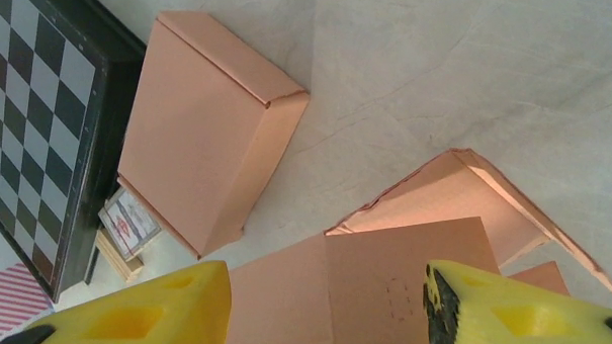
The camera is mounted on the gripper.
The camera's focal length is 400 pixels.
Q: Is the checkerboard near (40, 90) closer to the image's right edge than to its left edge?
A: no
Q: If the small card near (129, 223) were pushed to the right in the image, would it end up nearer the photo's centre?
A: yes
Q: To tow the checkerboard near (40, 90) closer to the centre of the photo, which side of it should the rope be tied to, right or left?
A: right
